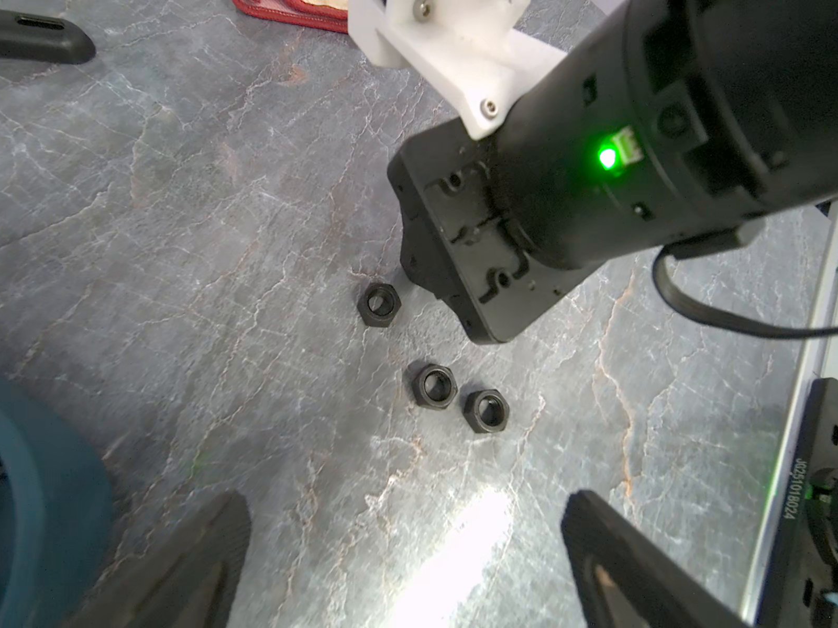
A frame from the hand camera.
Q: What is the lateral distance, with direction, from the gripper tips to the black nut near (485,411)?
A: Around 47 mm right.
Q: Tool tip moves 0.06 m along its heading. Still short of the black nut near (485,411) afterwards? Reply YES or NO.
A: YES.
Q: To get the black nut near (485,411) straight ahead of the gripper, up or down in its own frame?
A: Move the gripper down.
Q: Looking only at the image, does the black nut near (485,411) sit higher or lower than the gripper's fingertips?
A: The black nut near (485,411) is higher in the image.
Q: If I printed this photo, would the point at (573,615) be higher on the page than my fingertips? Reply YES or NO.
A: NO.
